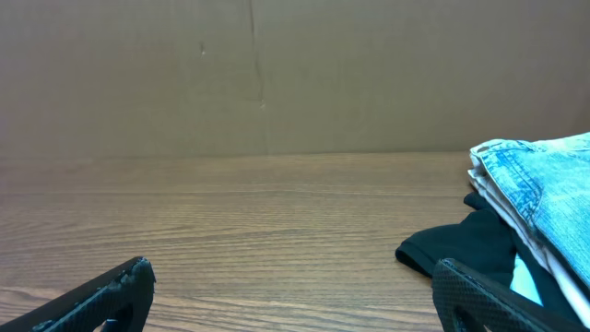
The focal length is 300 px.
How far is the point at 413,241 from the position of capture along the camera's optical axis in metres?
0.350

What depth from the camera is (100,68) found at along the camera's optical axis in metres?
0.595

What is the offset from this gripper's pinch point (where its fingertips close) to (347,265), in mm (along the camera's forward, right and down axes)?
(254, 64, 82)

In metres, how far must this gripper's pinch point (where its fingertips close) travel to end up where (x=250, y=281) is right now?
0.263

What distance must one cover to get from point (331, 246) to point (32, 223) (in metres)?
0.469

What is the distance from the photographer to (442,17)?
504 millimetres

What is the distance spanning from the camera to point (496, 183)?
38.2cm

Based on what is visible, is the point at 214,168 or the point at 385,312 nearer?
the point at 385,312

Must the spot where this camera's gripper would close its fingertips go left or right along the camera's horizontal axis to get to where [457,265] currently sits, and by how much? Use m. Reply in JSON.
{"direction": "right", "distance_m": 0.047}

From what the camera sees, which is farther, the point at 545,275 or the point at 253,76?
the point at 253,76

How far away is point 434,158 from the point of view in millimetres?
589

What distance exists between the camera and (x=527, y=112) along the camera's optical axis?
569 mm

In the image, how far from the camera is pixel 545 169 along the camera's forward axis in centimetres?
35.9

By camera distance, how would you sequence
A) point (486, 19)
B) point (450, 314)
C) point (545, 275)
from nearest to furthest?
point (450, 314), point (545, 275), point (486, 19)

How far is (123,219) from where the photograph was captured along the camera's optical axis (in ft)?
1.519

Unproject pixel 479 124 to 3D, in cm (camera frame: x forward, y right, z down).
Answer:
(58.7, 37.1, -7.9)

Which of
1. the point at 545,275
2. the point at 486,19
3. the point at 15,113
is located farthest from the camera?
the point at 15,113

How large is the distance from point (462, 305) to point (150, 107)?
2.183ft

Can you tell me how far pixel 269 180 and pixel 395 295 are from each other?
0.305m

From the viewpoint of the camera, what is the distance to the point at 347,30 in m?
0.524

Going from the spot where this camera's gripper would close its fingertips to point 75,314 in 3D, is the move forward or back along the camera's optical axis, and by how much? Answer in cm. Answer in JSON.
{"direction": "back", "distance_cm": 3.3}

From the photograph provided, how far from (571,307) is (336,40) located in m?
0.470

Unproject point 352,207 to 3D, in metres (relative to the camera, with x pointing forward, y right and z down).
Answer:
(0.455, 0.092, 0.064)

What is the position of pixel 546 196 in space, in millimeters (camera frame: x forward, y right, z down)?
(313, 269, 34)

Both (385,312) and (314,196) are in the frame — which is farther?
(314,196)

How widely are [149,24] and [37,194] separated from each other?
1.257 ft

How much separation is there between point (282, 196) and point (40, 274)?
0.333 m
